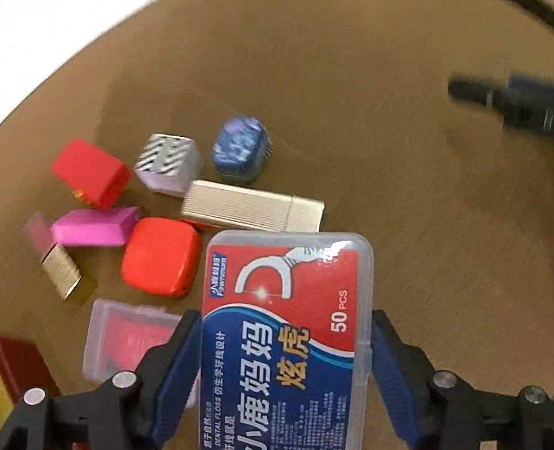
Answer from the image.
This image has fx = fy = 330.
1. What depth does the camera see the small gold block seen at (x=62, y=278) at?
The range from the camera to the small gold block seen at (x=62, y=278) is 19 cm.
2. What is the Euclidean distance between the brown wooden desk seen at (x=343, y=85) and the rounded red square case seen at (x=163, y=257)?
The segment joining the brown wooden desk seen at (x=343, y=85) and the rounded red square case seen at (x=163, y=257) has a length of 19 cm.
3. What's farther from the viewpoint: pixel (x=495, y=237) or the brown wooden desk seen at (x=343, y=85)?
Between pixel (x=495, y=237) and the brown wooden desk seen at (x=343, y=85), the object deeper in the scene is the brown wooden desk seen at (x=343, y=85).
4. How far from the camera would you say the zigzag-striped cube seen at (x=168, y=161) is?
The zigzag-striped cube seen at (x=168, y=161) lies at roughly 19 cm from the camera.
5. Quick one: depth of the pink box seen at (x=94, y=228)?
The camera sees the pink box seen at (x=94, y=228) at a depth of 19 cm.
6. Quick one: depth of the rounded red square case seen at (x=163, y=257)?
The distance between the lens and the rounded red square case seen at (x=163, y=257) is 18 cm.
